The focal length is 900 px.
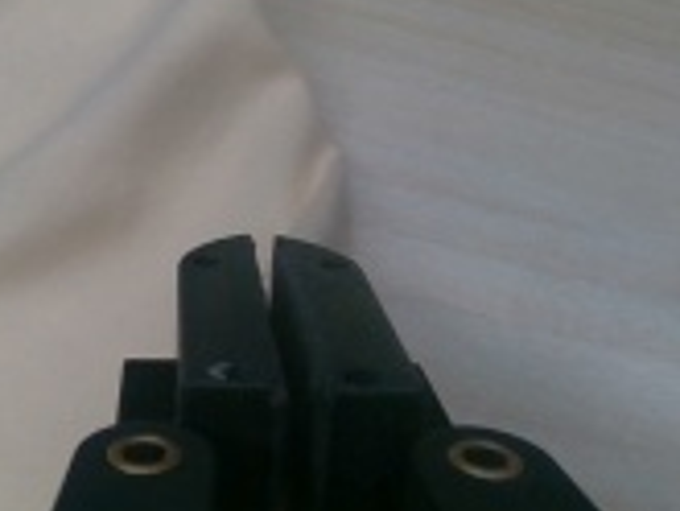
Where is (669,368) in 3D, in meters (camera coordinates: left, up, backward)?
(-0.048, -0.017, -0.144)

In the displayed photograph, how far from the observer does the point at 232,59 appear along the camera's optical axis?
0.553 feet

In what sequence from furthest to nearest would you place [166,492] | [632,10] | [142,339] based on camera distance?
[632,10], [142,339], [166,492]

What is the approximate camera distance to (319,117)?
162 millimetres

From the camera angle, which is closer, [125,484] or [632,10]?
[125,484]

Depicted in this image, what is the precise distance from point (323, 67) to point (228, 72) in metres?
0.018

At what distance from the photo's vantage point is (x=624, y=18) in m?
0.170

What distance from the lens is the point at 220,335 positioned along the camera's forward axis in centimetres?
8.6

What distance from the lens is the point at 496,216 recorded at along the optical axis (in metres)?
0.155

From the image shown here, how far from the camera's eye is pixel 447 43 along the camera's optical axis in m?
0.169

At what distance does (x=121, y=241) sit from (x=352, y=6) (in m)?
0.064

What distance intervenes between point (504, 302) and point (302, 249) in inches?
1.91

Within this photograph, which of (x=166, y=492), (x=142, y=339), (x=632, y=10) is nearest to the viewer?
(x=166, y=492)

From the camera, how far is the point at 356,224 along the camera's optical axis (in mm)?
154

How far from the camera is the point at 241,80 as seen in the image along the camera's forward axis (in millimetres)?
167

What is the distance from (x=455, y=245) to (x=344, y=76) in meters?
0.039

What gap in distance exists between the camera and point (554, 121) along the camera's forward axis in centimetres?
16.2

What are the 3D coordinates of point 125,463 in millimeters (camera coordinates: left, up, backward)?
(17, -17, -71)

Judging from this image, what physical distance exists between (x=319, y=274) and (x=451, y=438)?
2.9 cm

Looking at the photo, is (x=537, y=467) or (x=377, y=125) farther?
(x=377, y=125)

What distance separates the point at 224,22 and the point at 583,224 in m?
0.075

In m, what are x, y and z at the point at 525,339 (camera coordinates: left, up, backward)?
(-0.028, -0.013, -0.146)

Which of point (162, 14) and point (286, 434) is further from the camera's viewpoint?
point (162, 14)
